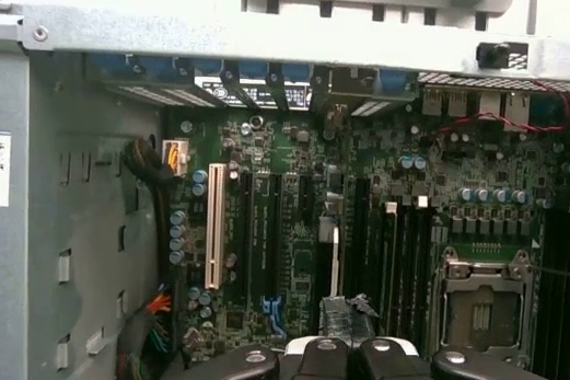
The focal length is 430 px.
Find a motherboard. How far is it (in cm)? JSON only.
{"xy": [408, 210], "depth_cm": 30.6}
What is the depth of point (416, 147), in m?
0.31
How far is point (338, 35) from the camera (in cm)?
15.5
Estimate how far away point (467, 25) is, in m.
0.33
